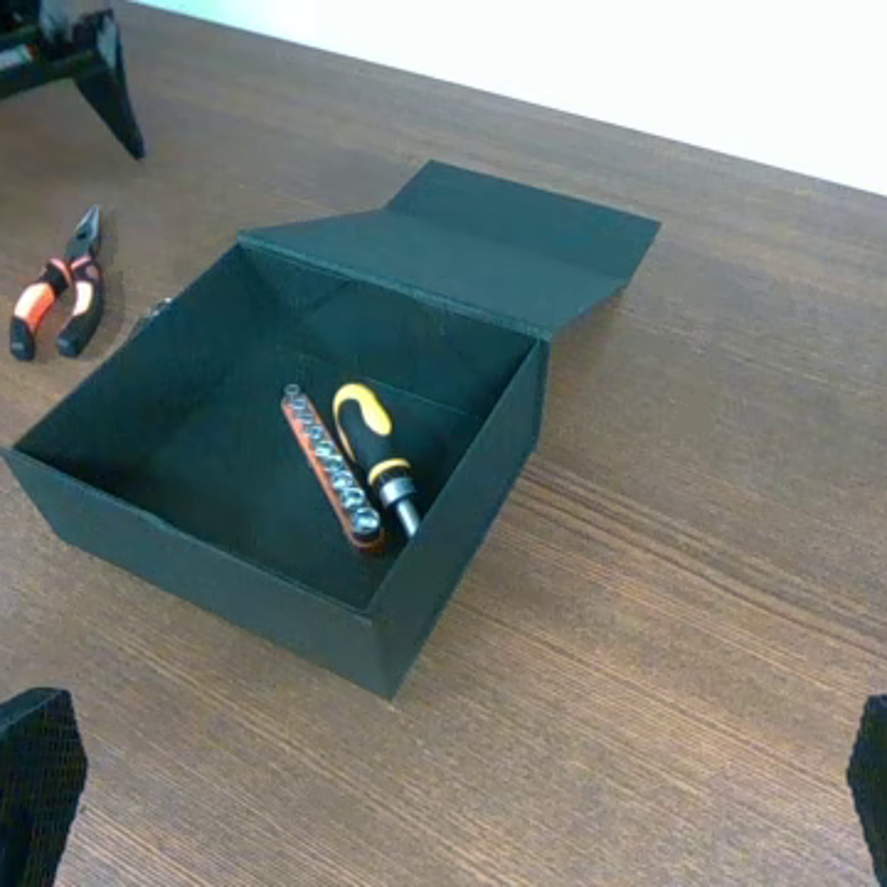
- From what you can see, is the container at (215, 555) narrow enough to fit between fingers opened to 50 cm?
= yes
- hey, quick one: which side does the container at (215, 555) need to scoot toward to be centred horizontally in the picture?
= right
